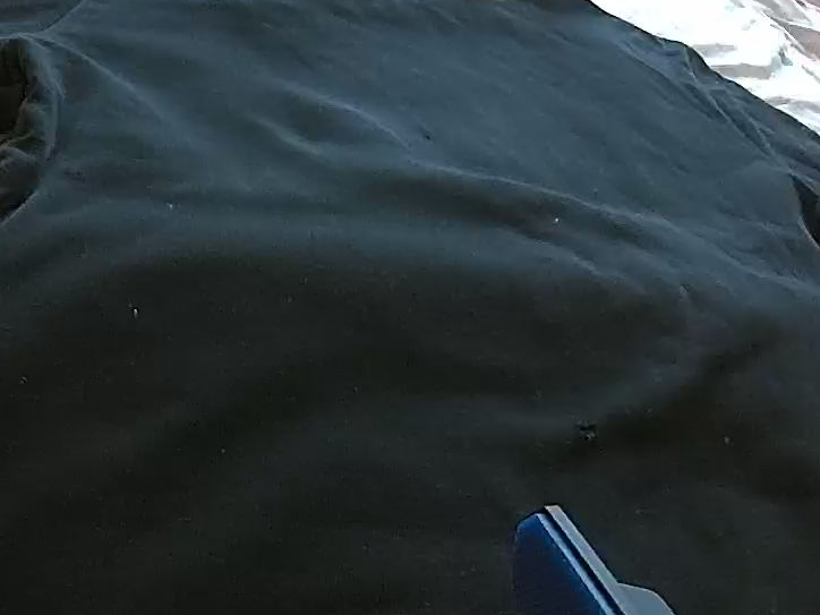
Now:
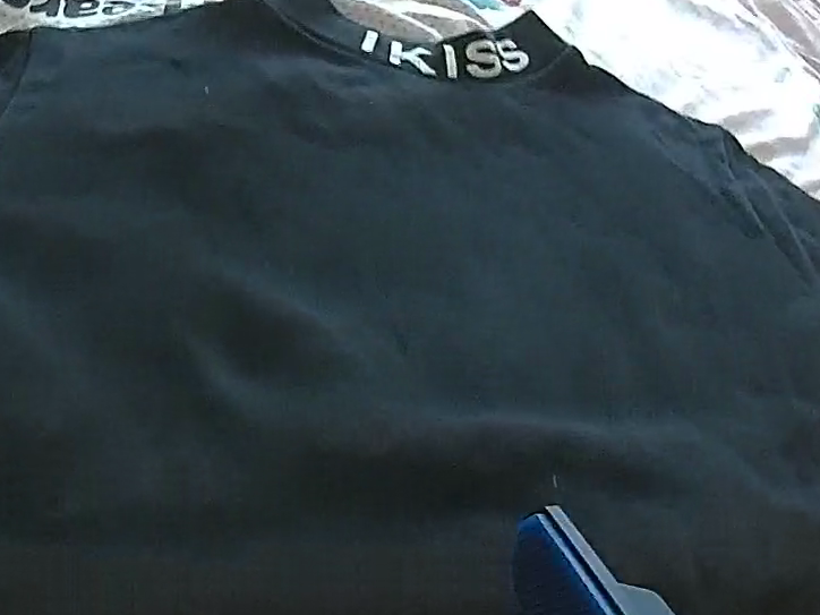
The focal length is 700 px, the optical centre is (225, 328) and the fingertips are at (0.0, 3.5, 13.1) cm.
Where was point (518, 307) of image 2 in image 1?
[516, 130]
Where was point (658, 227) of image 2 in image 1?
[631, 103]
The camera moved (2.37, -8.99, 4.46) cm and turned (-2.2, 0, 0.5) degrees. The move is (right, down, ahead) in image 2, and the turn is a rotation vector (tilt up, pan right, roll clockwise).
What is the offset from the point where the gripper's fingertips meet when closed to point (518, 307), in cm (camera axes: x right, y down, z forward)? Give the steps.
In image 1: (516, 130)
Lens distortion: too large to triangulate
Estimated depth ≈ 22.6 cm
Right of the camera ≈ 10.1 cm
Down from the camera ≈ -0.7 cm
From the fingertips = (right, down, depth) − fingertips = (10.1, -0.7, 22.6) − (0.0, 3.5, 13.1) = (10.1, -4.2, 9.5) cm
If I closed now, would that point be between the fingertips? no
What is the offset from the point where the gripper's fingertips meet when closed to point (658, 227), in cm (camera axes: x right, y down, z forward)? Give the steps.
In image 1: (631, 103)
Lens distortion: too large to triangulate
Estimated depth ≈ 26.0 cm
Right of the camera ≈ 18.8 cm
Down from the camera ≈ -4.4 cm
From the fingertips = (right, down, depth) − fingertips = (18.8, -4.4, 26.0) − (0.0, 3.5, 13.1) = (18.8, -7.9, 12.9) cm
If I closed now, would that point be between the fingertips? no
